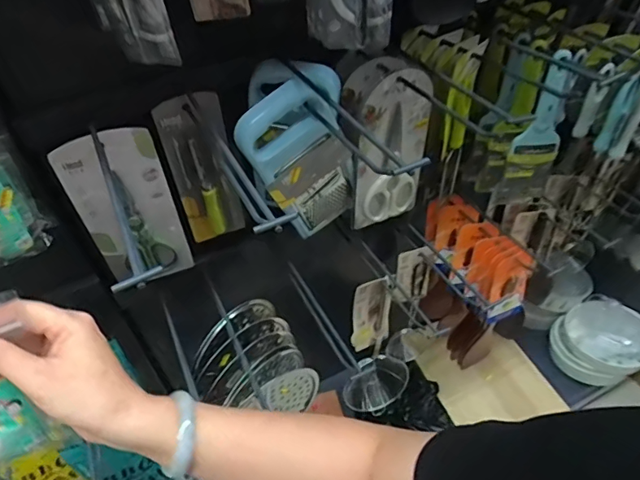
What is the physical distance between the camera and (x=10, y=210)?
534 mm

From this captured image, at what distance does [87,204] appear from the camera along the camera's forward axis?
1.991ft

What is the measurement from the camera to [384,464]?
0.374 m

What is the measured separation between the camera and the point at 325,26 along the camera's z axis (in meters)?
0.456

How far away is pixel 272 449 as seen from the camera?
0.355 m

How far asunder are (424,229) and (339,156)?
46.4cm

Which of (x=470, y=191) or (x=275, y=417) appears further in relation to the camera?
(x=470, y=191)

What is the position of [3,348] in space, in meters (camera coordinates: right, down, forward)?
(-0.209, 0.072, 0.305)

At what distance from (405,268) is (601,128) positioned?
1.341 feet

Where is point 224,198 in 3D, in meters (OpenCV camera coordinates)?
(-0.151, -0.065, 0.747)

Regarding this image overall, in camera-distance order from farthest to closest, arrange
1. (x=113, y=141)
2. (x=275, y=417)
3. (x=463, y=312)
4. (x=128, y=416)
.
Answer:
1. (x=463, y=312)
2. (x=113, y=141)
3. (x=275, y=417)
4. (x=128, y=416)

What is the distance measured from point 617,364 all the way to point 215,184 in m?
1.402

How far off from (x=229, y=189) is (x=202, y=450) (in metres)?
0.460

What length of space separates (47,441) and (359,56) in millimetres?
589

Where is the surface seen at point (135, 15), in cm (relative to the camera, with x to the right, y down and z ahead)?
(-16.7, -20.4, 42.3)

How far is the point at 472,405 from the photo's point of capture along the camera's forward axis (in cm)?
147.1

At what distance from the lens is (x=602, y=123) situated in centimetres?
80.8

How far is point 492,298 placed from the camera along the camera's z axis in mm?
968

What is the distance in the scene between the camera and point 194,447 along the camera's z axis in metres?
0.340

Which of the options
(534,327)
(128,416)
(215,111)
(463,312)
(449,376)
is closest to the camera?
(128,416)

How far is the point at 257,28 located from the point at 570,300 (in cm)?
145.6

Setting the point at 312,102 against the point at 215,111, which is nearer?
the point at 312,102
